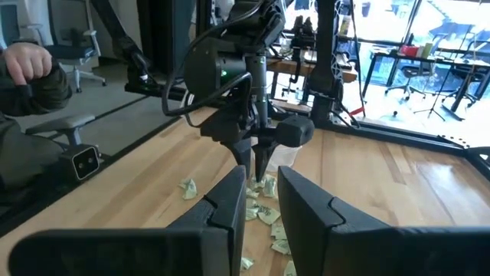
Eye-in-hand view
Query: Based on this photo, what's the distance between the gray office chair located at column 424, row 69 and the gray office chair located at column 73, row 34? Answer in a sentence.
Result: Measured point to point, the gray office chair located at column 424, row 69 and the gray office chair located at column 73, row 34 are 501.5 centimetres apart.
